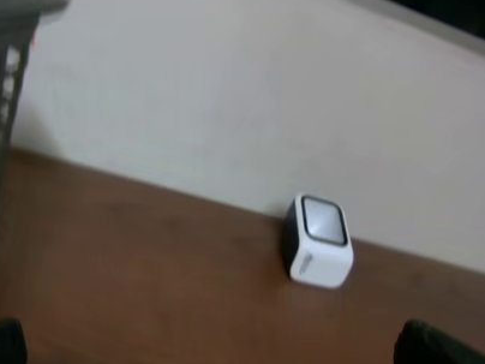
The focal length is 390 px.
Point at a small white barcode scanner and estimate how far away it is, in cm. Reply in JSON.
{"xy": [318, 256], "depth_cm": 54.2}
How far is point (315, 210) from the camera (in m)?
0.591
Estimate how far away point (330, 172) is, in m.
0.656
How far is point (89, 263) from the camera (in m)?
0.463
